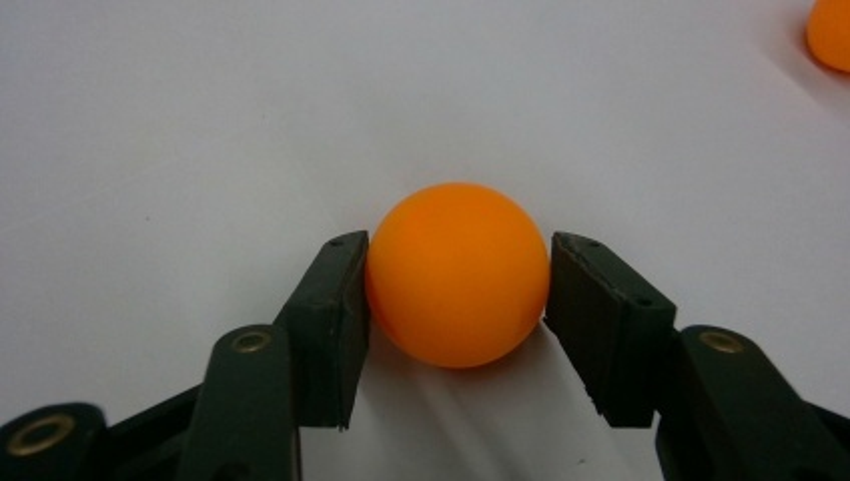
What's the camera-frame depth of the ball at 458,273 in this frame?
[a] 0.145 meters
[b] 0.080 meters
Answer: b
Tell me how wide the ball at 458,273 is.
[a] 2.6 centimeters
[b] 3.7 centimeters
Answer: b
